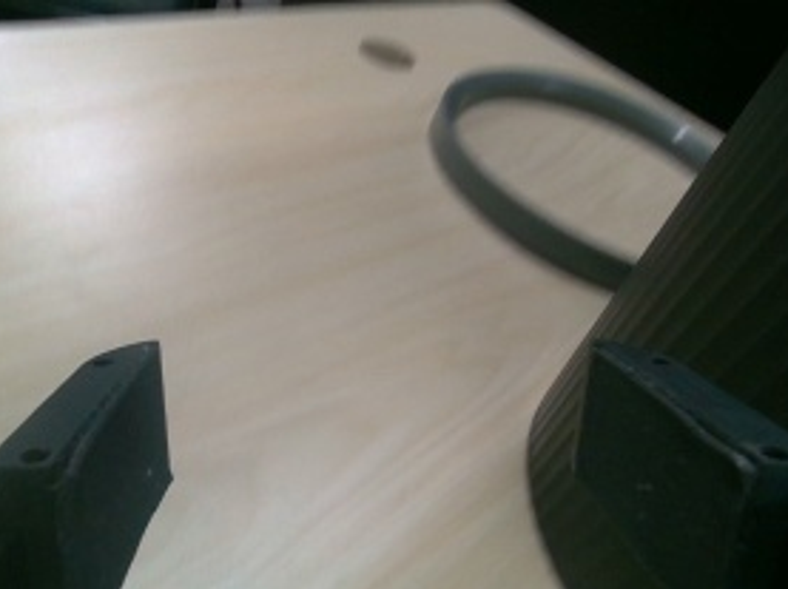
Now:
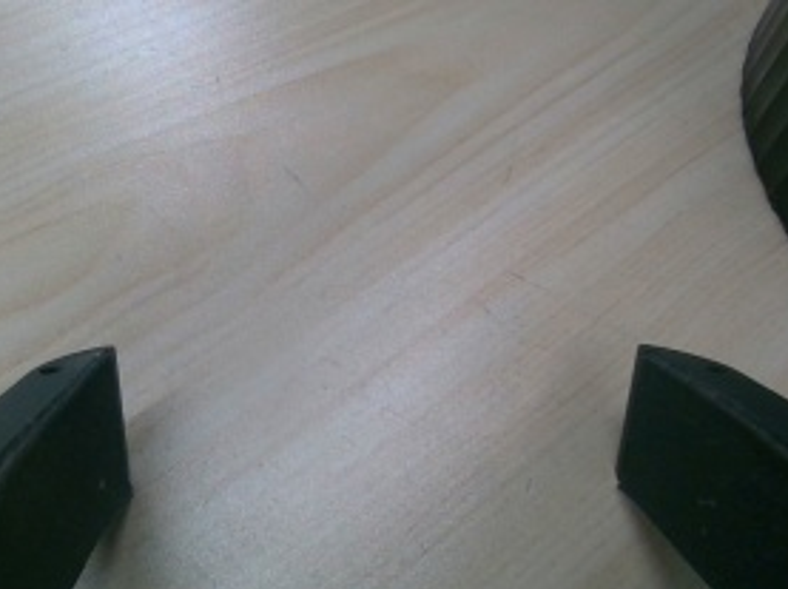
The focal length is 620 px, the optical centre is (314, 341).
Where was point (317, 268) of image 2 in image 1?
[291, 551]
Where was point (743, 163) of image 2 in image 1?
[524, 499]
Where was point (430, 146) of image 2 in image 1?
[357, 472]
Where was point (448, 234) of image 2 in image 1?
[365, 534]
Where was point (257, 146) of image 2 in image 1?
[257, 461]
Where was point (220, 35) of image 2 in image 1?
[233, 375]
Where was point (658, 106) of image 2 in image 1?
[482, 456]
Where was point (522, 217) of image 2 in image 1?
[406, 525]
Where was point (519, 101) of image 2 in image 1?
[407, 445]
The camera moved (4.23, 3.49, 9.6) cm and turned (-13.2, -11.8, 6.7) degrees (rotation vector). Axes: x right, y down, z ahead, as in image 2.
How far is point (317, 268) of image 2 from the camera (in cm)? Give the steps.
In image 1: (291, 551)
Lens distortion: small
Corrected for the turn = (291, 551) rotated by (13.2, 11.8, -6.7) degrees = (434, 397)
Disparity in y = 397 - 268 = 129 px
Pixels from centre = 397 - 341 = 56 px
Depth = (focal length * move down - pixels from centre * move ahead) / disparity = (620 * 3.49 - 56 * 9.6) / 129 = (2163.8 - 537.6) / 129 = 1626.2 / 129 = 12.6 cm
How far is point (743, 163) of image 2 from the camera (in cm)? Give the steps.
In image 1: (524, 499)
Lens distortion: small
Corrected for the turn = (524, 499) rotated by (13.2, 11.8, -6.7) degrees = (681, 326)
Disparity in y = 326 - 163 = 163 px
Pixels from centre = 326 - 341 = -15 px
Depth = (focal length * move down - pixels from centre * move ahead) / disparity = (620 * 3.49 - (-15) * 9.6) / 163 = (2163.8 - (-144)) / 163 = 2307.8 / 163 = 14.2 cm
